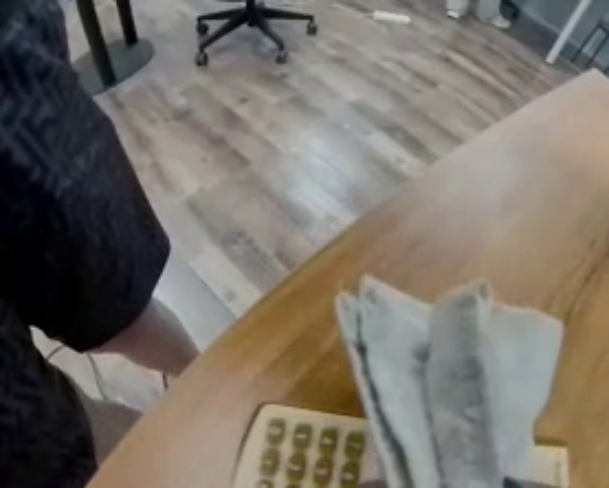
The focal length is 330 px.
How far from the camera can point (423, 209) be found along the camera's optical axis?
0.20m

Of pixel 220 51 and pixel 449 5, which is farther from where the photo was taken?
pixel 449 5

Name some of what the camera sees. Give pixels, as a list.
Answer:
- folded grey terry cloth (447, 385)

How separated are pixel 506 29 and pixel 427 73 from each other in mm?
1213

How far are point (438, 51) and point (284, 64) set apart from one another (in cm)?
86.8

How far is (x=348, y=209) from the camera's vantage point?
1137 mm

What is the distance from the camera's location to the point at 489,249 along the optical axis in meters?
0.18

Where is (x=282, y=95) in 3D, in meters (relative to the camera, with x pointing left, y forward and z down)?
(0.122, 1.493, -0.627)

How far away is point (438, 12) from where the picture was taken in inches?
82.72

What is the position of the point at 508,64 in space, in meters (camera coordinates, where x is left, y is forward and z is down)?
(-1.143, 1.756, -1.206)

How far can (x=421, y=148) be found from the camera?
1.29 m

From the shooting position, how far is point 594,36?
1828 mm

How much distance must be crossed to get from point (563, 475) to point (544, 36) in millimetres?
3244

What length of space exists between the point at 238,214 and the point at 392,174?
21.42 inches

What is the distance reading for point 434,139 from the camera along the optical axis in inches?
52.10

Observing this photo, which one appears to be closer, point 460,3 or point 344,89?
point 344,89

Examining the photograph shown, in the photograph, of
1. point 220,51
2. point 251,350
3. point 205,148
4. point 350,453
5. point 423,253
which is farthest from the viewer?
point 220,51

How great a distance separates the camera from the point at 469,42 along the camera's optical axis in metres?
1.86
